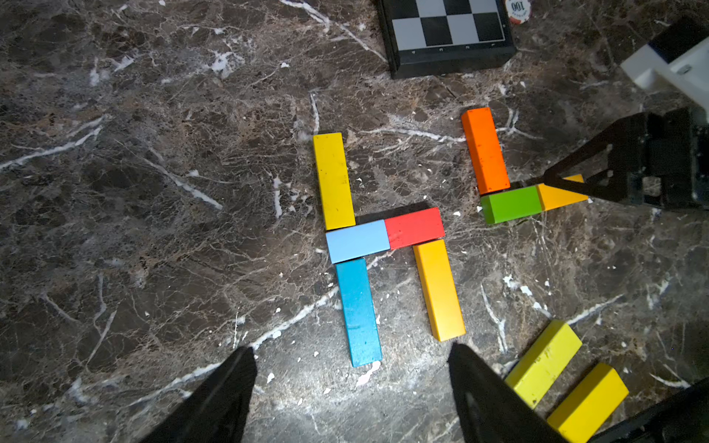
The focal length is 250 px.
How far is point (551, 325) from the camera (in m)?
0.27
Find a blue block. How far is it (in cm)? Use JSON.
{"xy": [358, 306], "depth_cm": 23.6}
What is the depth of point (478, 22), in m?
0.28
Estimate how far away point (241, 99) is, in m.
0.26
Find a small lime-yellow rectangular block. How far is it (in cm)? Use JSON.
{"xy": [545, 360], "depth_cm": 25.7}
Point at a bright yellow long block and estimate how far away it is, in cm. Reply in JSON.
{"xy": [333, 179], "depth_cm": 24.7}
